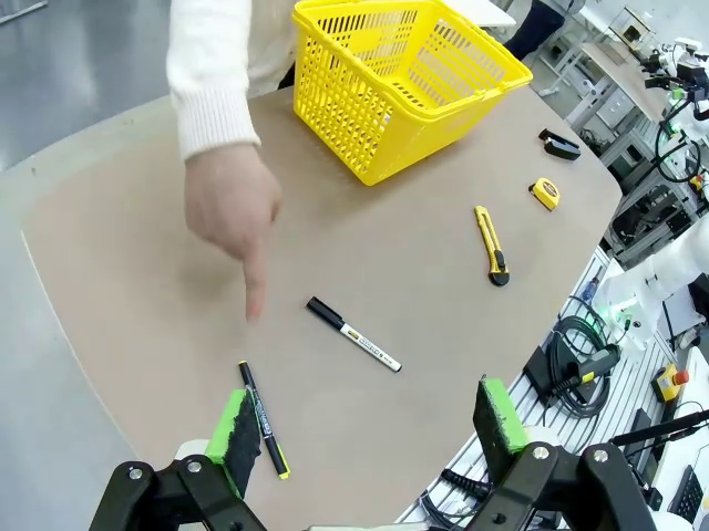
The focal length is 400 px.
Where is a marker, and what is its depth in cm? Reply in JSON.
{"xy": [316, 304], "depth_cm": 47.1}
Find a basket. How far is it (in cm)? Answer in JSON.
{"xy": [397, 93], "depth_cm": 41.4}
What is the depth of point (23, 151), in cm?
129.5
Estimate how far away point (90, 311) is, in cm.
38.5
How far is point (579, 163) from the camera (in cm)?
88.1
